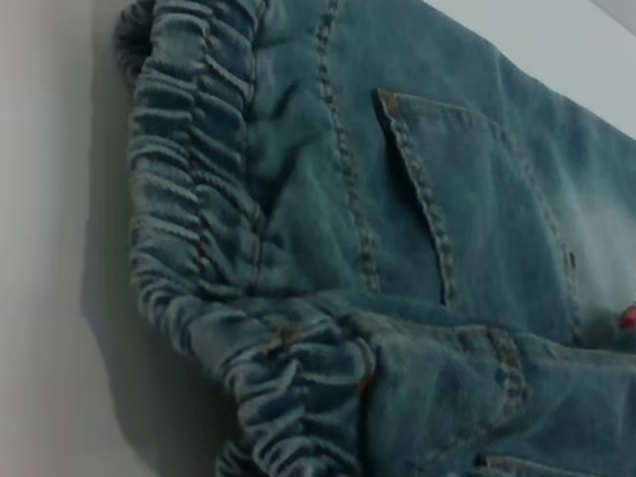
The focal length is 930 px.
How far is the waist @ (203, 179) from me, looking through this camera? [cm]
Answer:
22.9
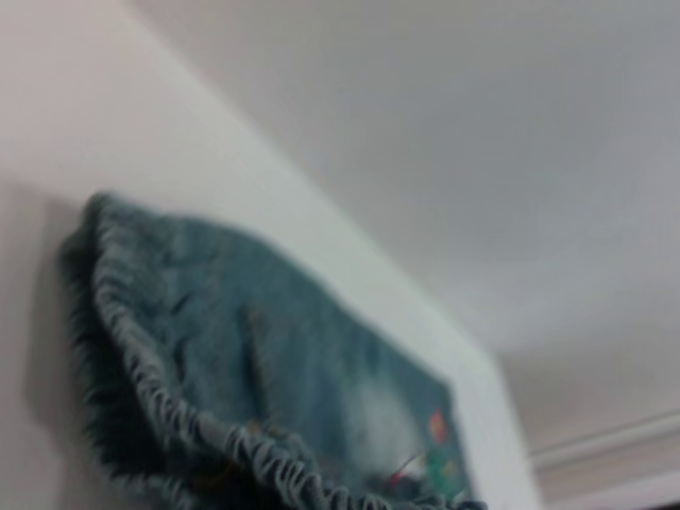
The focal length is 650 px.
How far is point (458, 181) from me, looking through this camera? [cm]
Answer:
57.2
